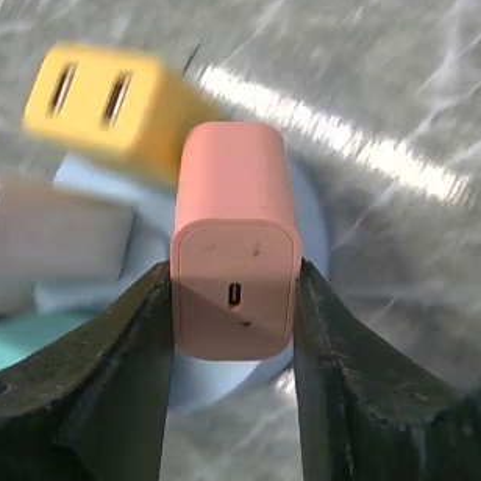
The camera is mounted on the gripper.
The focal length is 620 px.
Question: Where along the depth axis is the pink plug, counting from the camera?
Answer: 12.6 centimeters

Question: What is the true length of the pink plug, not its size in pixels?
Answer: 5.9 centimeters

Question: To pick up the pink plug, how wide is it across?
Answer: 2.6 centimeters

Question: The yellow charger at pixel column 111, row 105 is how far from the pink plug at pixel column 236, row 241?
Answer: 5.2 centimeters

Question: What's the depth of the yellow charger in this frame?
Answer: 15.2 centimeters

